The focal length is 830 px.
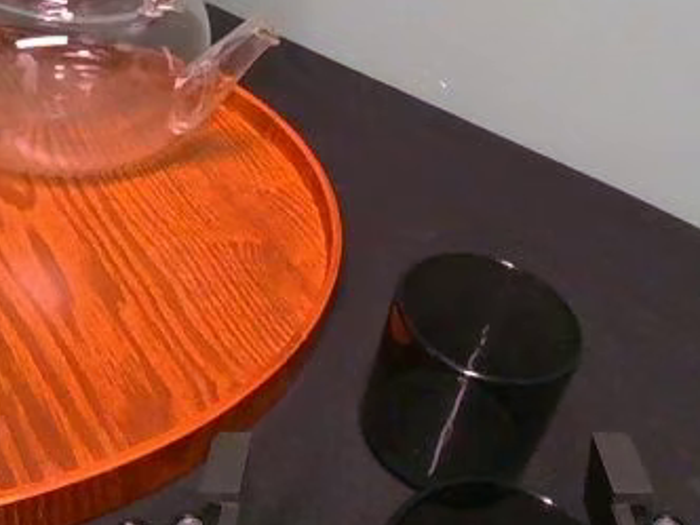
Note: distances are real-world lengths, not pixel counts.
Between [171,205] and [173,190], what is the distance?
12 mm

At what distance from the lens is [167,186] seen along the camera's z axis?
393mm

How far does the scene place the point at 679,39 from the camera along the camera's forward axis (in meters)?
0.44

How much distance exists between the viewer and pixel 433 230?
414 mm

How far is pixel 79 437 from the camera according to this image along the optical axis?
0.889 ft

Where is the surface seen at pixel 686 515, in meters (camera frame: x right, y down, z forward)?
(0.120, 0.091, 0.296)

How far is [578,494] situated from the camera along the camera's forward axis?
29.7 centimetres

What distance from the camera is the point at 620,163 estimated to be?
49.2 centimetres

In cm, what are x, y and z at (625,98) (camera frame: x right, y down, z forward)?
(16.1, -9.6, 47.4)

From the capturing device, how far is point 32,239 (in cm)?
34.4

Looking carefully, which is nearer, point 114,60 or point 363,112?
point 114,60

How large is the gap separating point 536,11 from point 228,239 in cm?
24.2

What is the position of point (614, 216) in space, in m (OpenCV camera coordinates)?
(0.149, -0.026, 0.461)

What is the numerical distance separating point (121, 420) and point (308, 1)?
36.7cm

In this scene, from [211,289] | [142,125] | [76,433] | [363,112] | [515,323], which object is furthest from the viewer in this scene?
[363,112]

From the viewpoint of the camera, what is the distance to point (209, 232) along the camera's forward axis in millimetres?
370

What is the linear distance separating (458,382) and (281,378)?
0.237 feet

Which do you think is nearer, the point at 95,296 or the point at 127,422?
the point at 127,422

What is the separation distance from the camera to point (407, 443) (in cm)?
27.8

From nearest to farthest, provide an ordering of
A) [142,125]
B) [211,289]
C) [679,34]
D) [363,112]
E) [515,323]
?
1. [515,323]
2. [211,289]
3. [142,125]
4. [679,34]
5. [363,112]

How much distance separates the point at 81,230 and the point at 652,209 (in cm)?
31.3

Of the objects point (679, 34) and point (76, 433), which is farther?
point (679, 34)
